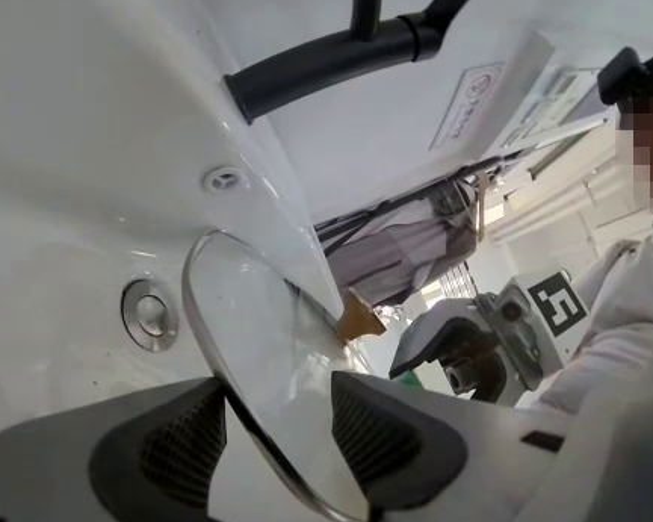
estimated depth of the drain at pixel <147, 316> = 140 mm.
estimated depth of the spot at <300, 55> = 138 mm.
estimated depth of the spot at <109, 192> = 94 mm.
estimated depth of the spot at <355, 271> = 884 mm.
estimated depth of the spot at <91, 179> = 78 mm.
